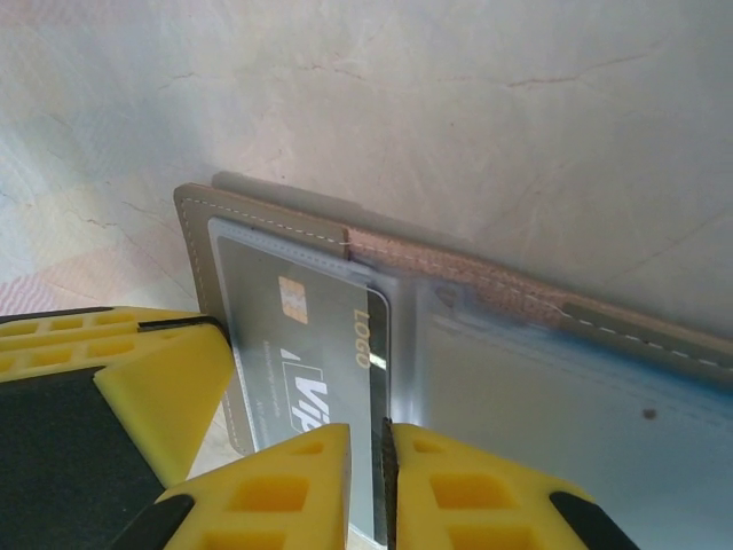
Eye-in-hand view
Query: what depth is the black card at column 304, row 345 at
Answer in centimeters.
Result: That's 11.1 cm.
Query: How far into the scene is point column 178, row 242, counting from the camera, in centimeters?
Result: 14.8 cm.
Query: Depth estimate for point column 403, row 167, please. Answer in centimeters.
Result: The depth is 8.2 cm.
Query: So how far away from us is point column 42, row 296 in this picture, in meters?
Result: Point column 42, row 296 sits about 0.292 m away.
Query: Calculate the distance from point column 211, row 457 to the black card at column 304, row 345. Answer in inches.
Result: Estimated: 5.7 in.
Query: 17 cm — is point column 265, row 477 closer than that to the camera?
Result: yes
